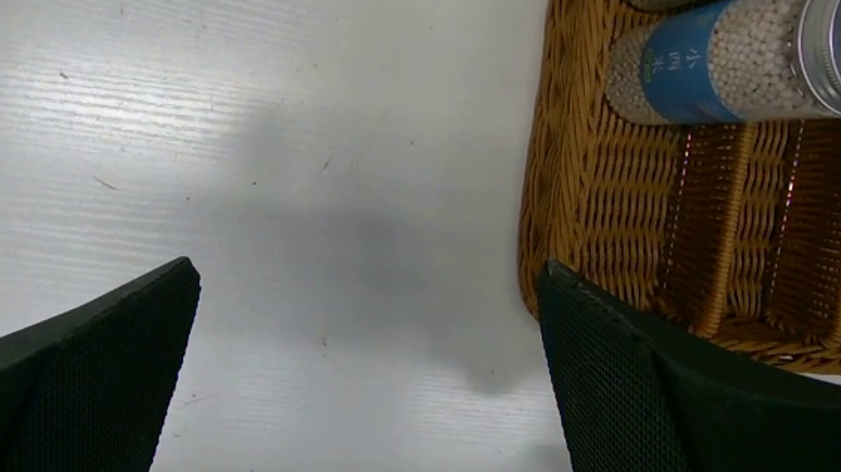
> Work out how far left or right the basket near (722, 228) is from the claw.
right: 7.5 in
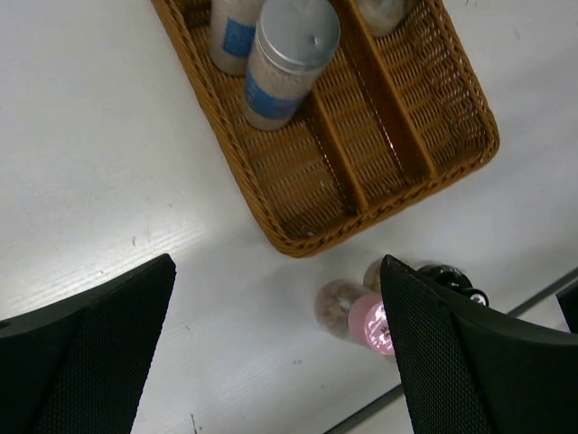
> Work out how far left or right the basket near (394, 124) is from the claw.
right: 4.7 in
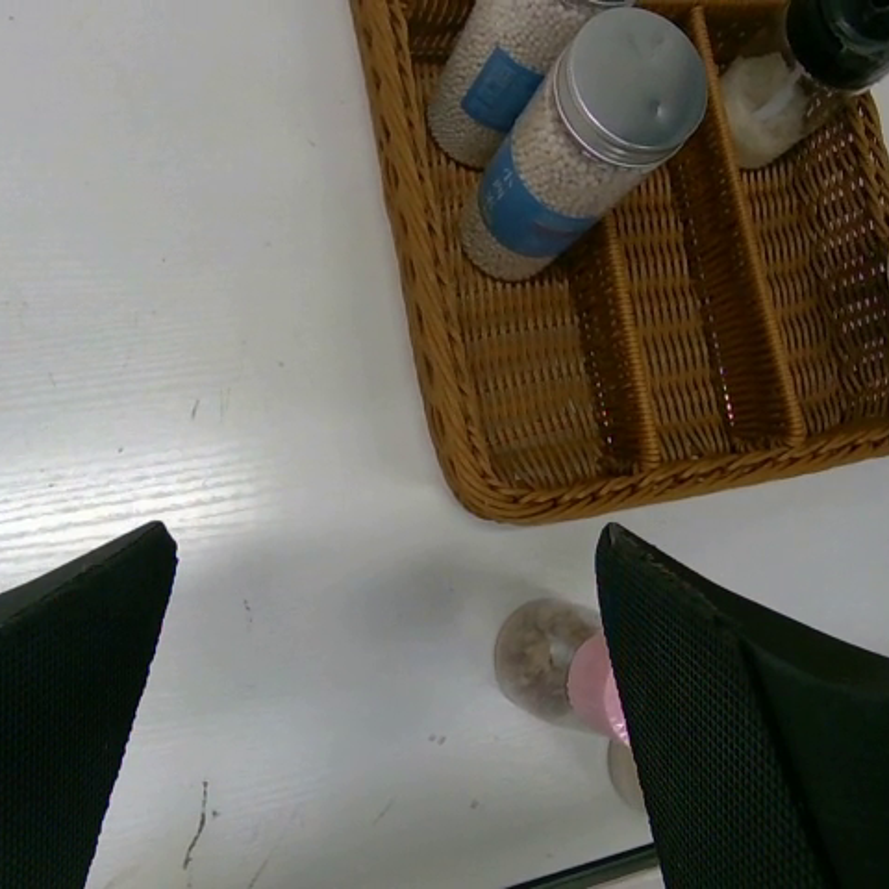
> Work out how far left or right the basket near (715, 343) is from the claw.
right: 7.3 in
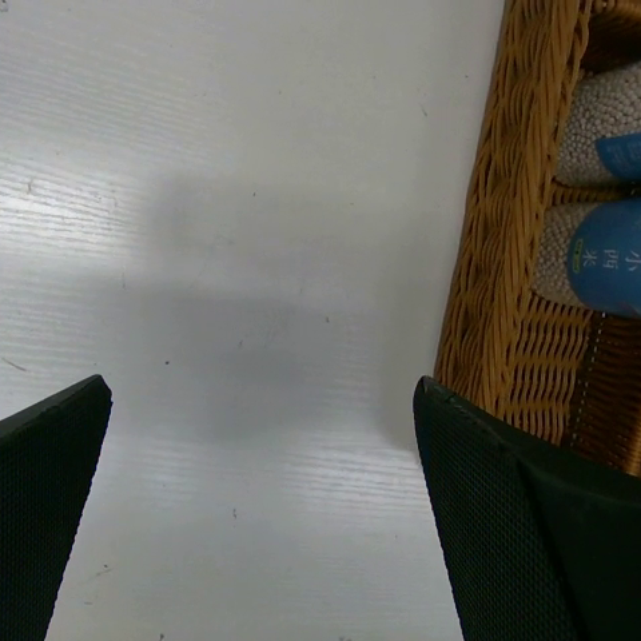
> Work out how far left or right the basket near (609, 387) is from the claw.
right: 7.9 in
